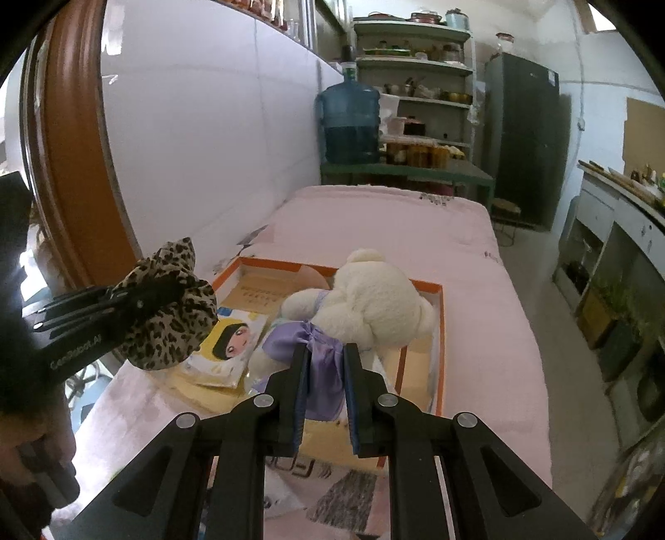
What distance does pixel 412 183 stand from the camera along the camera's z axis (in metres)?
1.571

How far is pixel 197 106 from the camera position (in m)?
0.330

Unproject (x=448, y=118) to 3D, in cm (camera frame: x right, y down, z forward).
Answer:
(106.9, -147.1, 174.3)

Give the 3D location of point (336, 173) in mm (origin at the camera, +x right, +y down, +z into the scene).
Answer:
(39, -513, 1114)

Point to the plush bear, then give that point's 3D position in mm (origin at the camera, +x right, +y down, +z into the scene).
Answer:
[374, 299], at (24, 8, 132)

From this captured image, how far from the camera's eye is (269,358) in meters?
0.131

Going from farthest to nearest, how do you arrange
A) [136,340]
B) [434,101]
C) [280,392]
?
[434,101]
[136,340]
[280,392]

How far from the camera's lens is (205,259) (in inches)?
17.39

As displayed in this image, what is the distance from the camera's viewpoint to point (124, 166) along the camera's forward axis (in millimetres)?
233

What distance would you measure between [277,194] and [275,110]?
26.0 centimetres

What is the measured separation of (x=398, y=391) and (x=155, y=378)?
0.275m

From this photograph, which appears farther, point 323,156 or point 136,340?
point 323,156

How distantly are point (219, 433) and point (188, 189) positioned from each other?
421 millimetres

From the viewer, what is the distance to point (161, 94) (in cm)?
24.5

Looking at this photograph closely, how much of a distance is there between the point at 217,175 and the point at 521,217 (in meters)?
2.356

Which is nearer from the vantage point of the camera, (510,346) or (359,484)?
(359,484)

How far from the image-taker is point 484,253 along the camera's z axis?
1.382 feet

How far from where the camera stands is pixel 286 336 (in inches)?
5.05
